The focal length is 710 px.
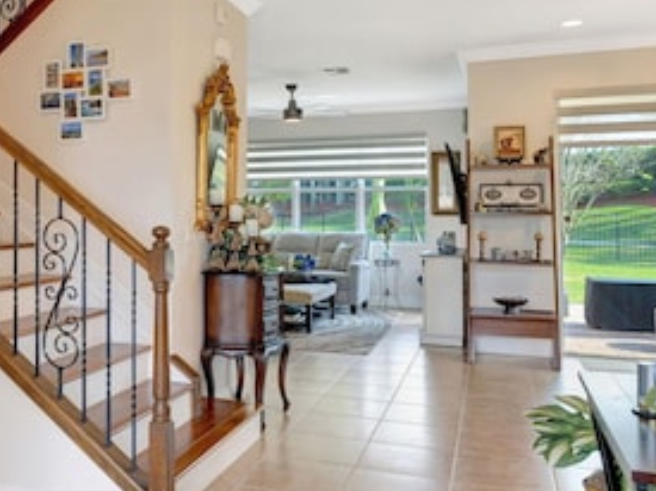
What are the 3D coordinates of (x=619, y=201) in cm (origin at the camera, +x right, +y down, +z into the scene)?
(341, -55, 954)

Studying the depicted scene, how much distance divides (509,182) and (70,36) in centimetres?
433

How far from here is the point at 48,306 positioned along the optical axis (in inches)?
143

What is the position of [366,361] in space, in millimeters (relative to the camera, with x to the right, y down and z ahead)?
(293, 1035, 6629)

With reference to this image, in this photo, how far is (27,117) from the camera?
4.03 m

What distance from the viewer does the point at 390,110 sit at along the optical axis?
10415 mm

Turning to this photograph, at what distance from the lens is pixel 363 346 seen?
24.1 ft

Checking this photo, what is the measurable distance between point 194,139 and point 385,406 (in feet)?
7.41

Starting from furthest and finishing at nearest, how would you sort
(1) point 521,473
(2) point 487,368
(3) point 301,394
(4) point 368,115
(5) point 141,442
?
1. (4) point 368,115
2. (2) point 487,368
3. (3) point 301,394
4. (1) point 521,473
5. (5) point 141,442

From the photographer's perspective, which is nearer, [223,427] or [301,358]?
[223,427]

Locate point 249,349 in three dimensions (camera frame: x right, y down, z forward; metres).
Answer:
(-0.47, 0.60, 4.13)

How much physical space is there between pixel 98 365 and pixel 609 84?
5123 mm

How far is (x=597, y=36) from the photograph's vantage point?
6.42 m

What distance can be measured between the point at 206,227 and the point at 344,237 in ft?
20.9

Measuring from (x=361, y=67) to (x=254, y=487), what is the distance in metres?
5.15

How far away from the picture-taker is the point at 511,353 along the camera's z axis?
6.99m

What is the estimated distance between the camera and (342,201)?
36.3 feet

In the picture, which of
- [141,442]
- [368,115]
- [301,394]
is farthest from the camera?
[368,115]

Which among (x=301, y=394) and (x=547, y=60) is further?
(x=547, y=60)

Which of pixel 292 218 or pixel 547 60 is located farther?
pixel 292 218

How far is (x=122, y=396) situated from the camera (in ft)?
10.9

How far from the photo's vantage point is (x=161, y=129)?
3.84m

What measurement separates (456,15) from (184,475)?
403 cm
